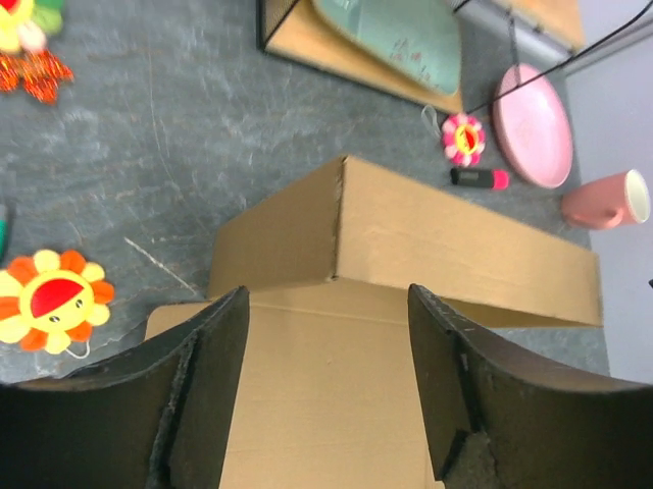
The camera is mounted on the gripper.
Input: Which side should I shove the plush toy at pixel [28, 20] from, left or right, so it slides out of the frame across the more distant side edge?
Output: left
Input: Cropping in from just one edge, from which edge, top or bottom, would the plush toy at pixel [28, 20] survive longer than the flower toy at pixel [55, 295]?
Output: bottom
